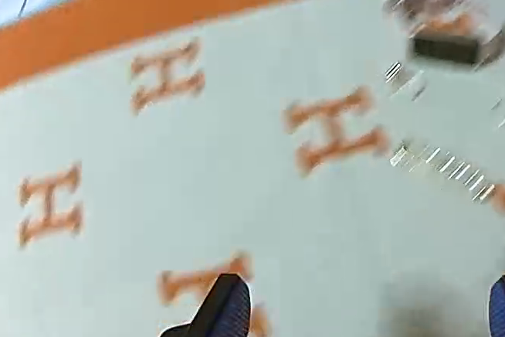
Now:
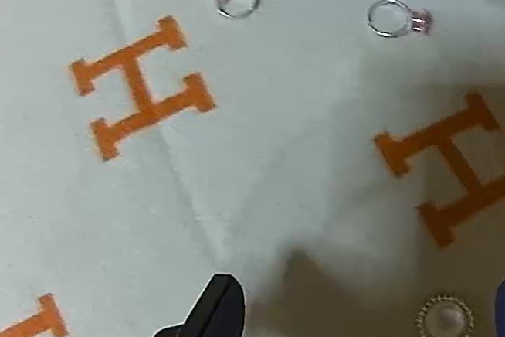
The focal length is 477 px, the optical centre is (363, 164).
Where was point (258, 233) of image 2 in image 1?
[410, 234]
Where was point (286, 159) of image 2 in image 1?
[434, 190]
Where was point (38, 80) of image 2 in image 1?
[256, 112]
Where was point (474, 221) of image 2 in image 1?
out of view
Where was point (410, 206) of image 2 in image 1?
out of view
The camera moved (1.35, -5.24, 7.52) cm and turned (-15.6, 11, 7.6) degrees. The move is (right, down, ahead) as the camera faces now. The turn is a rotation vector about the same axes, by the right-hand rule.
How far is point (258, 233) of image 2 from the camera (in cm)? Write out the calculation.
Same point in image 1: (410, 234)
Lens distortion: small
Without the rotation = (410, 234) rotated by (15.6, -11, -7.6) degrees = (318, 103)
Disparity in y = 103 - 233 = -130 px
Pixels from centre = 103 - 164 = -61 px
Depth = (focal length × move down - pixels from centre × move ahead) / disparity = (477 × (-5.24) - (-61) × 7.52) / (-130) = (-2499.48 - (-458.72)) / (-130) = -2040.76 / (-130) = 15.7 cm
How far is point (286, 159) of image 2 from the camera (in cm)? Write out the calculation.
Same point in image 1: (434, 190)
Lens distortion: small
Without the rotation = (434, 190) rotated by (15.6, -11, -7.6) degrees = (336, 55)
Disparity in y = 55 - 159 = -104 px
Pixels from centre = 55 - 164 = -109 px
Depth = (focal length × move down - pixels from centre × move ahead) / disparity = (477 × (-5.24) - (-109) × 7.52) / (-104) = (-2499.48 - (-819.68)) / (-104) = -1679.8 / (-104) = 16.2 cm
